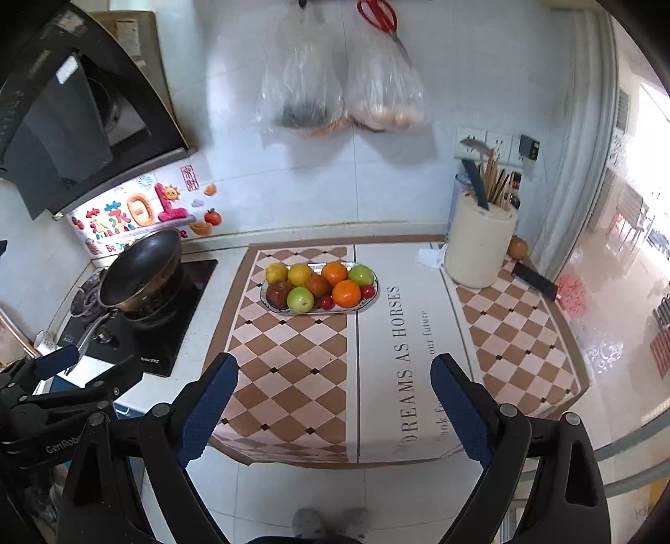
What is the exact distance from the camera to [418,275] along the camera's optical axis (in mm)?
636

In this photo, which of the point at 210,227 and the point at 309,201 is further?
the point at 210,227

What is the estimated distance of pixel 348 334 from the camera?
536 millimetres

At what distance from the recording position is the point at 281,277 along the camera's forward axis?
599mm

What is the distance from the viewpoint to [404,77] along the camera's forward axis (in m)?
0.38

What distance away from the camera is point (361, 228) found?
0.75 metres

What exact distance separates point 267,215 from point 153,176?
1.317ft

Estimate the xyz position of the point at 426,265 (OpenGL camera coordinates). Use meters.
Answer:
(0.248, 0.050, -0.657)

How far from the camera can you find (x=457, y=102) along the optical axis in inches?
18.07

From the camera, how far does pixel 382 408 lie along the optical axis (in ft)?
1.36

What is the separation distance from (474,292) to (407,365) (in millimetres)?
273

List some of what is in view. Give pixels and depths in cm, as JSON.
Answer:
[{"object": "checkered counter mat", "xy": [289, 376], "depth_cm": 47.7}, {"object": "black wok", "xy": [140, 268], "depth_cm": 64.4}, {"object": "cream utensil holder", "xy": [479, 247], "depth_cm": 50.5}, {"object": "dark red apple", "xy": [279, 293], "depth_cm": 55.3}, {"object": "oval white plate", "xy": [372, 299], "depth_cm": 55.8}]

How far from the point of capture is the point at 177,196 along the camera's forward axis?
66.2 centimetres

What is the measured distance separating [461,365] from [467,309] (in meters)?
0.15

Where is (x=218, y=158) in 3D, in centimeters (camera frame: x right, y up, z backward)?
(-30.8, 33.9, -58.9)

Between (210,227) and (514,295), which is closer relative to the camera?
(514,295)

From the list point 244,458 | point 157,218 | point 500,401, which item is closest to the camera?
point 500,401

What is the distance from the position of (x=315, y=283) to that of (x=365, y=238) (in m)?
0.28
